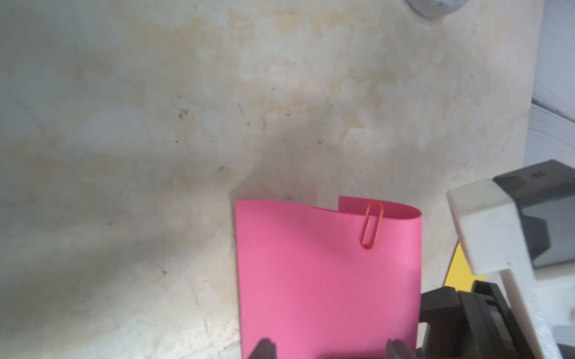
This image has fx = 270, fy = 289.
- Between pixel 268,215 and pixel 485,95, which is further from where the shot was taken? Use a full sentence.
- Comparing pixel 268,215 and pixel 485,95, the more distant object is pixel 485,95.
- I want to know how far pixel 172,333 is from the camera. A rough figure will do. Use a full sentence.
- Along the camera's viewing axis, pixel 172,333 is 11 centimetres out.
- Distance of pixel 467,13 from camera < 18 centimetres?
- no
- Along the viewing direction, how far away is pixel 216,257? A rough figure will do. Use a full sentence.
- The range from the camera to pixel 216,257 is 12 centimetres.
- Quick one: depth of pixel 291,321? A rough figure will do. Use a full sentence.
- Looking through the camera, pixel 291,321 is about 12 centimetres away.
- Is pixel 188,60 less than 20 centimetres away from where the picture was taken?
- yes
